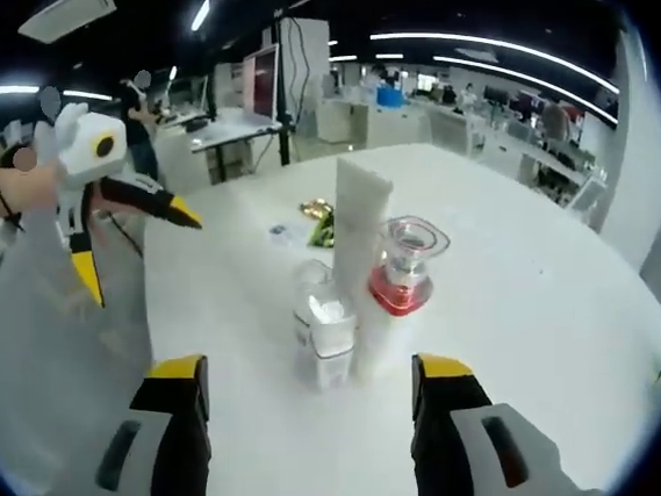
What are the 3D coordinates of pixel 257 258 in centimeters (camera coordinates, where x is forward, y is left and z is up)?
(37.3, 11.4, -1.6)

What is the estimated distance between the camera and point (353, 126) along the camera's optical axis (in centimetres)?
332.2

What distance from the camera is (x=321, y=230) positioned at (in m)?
0.44

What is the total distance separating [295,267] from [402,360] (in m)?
0.20

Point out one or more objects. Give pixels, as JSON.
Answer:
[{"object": "red band", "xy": [400, 296]}]

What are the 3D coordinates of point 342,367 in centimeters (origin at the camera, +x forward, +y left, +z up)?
(18.6, -1.1, -9.8)

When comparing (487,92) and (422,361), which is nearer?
(422,361)

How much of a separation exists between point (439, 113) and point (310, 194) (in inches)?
69.90

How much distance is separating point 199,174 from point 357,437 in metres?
2.02

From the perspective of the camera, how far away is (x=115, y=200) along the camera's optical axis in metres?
0.20

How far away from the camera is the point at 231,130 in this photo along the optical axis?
64.0 centimetres

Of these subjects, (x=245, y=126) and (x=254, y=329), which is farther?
(x=245, y=126)

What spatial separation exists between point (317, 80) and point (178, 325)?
13.994 feet

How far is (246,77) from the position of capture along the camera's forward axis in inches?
27.29

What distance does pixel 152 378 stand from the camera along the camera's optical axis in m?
0.07

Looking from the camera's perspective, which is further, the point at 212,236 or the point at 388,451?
the point at 212,236

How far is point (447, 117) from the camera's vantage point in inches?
63.95

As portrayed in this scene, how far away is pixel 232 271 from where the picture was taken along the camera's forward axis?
350 mm
